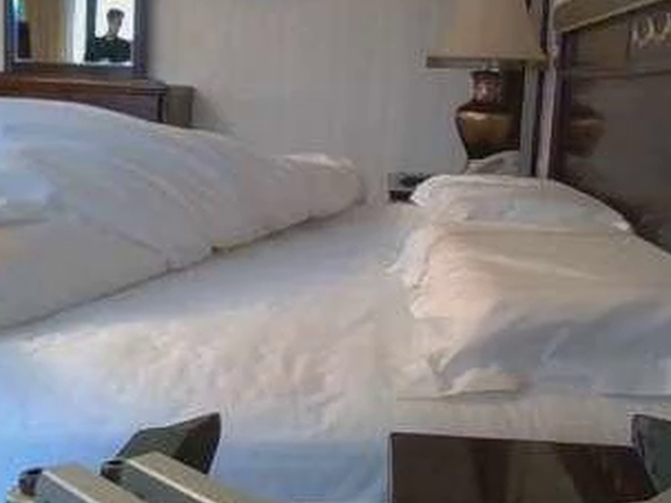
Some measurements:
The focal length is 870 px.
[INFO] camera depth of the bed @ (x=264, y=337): 1.14 metres
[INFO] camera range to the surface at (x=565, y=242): 1.32 metres
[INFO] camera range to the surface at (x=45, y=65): 4.41 metres
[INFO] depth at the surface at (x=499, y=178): 2.33 metres
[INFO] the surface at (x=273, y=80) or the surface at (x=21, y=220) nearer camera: The surface at (x=21, y=220)
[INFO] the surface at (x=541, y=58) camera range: 2.93 metres
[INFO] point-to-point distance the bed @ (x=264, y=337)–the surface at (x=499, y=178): 1.34 metres
